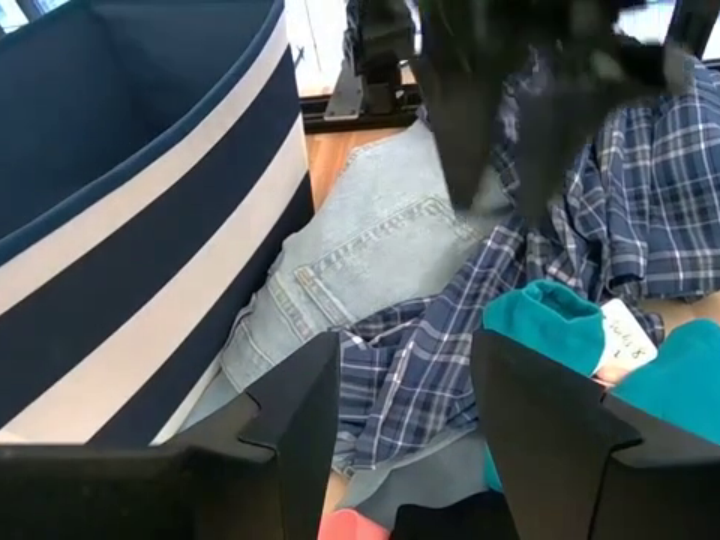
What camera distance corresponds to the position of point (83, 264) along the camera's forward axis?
0.28 metres

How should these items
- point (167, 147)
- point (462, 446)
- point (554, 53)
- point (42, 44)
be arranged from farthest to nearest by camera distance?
point (42, 44) → point (462, 446) → point (167, 147) → point (554, 53)

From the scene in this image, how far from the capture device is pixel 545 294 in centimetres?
35.0

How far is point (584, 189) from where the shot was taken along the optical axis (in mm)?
400

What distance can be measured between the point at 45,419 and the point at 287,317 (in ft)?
0.62

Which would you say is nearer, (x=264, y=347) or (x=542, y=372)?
(x=542, y=372)

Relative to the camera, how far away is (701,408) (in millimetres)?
328

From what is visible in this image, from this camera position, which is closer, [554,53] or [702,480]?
[702,480]

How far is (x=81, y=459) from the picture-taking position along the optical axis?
0.04m

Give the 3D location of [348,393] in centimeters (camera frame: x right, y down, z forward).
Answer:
(-0.8, 9.1, 35.6)

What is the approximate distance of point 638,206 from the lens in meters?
0.42

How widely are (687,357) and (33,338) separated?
42.4 cm

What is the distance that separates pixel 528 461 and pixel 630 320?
0.34 m

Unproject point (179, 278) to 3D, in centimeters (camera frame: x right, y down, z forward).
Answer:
(-13.5, 0.6, 36.0)

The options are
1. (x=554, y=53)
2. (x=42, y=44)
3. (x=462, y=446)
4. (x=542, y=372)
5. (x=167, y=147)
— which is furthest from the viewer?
(x=42, y=44)

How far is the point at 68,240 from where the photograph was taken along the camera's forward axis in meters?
0.26

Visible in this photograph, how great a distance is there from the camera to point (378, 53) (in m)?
0.64

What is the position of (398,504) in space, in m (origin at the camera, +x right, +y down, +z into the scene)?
(0.028, 0.175, 0.359)

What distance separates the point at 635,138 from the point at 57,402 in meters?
0.52

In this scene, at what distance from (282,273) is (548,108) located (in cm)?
26.7

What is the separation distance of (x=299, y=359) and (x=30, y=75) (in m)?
0.54

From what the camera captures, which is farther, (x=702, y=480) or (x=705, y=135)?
(x=705, y=135)

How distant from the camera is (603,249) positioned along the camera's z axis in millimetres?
383
